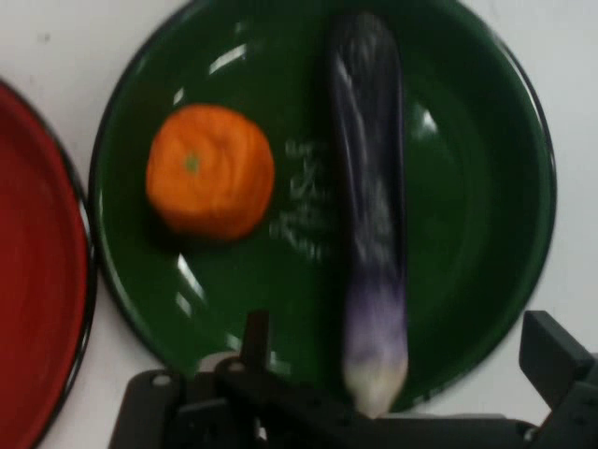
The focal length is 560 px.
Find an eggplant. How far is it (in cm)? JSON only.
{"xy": [364, 61], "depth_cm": 27.9}
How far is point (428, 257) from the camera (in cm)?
30.2
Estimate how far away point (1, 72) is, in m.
0.32
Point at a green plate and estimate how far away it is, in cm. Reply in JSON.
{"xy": [248, 56], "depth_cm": 30.9}
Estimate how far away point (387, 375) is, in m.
0.27
